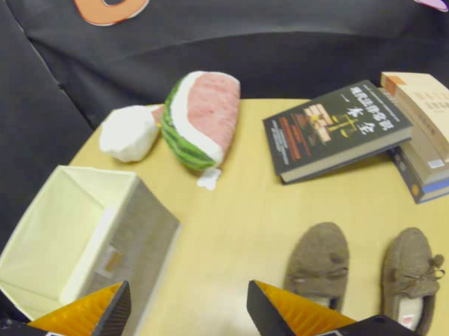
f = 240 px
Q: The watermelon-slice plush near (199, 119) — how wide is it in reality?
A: approx. 14.8 cm
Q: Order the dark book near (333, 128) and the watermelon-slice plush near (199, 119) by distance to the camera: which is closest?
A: the dark book
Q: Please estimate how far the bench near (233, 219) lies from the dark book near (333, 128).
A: approx. 25.7 cm
